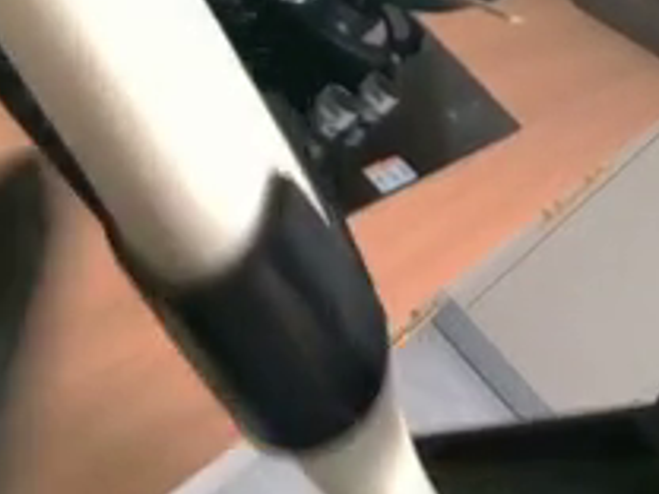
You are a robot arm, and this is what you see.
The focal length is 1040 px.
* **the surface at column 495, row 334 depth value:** 1.915 m
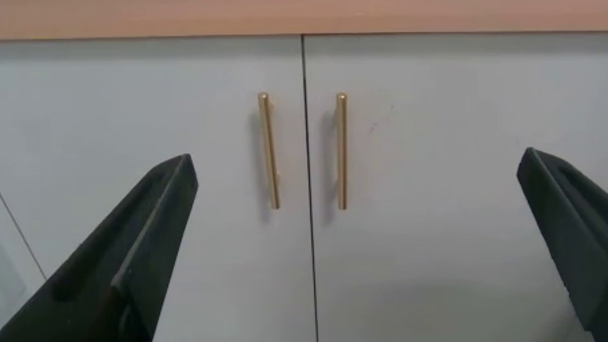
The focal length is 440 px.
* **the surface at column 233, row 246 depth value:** 0.557 m
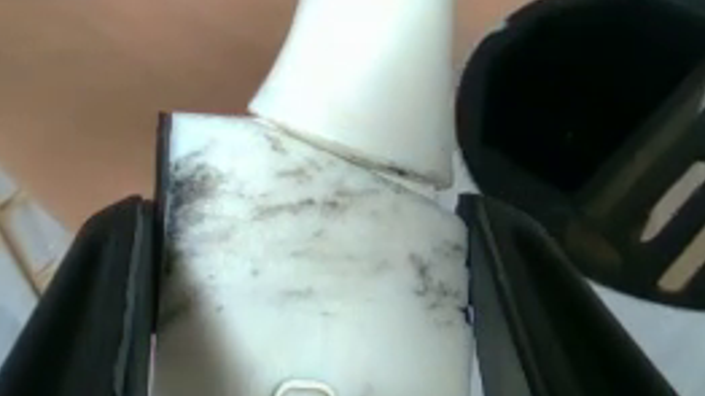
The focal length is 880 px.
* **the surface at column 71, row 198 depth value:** 0.507 m
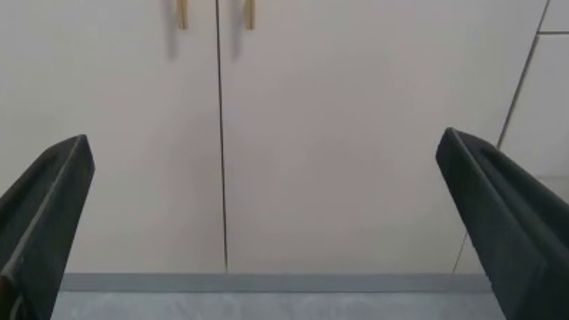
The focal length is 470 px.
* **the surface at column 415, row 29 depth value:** 0.576 m
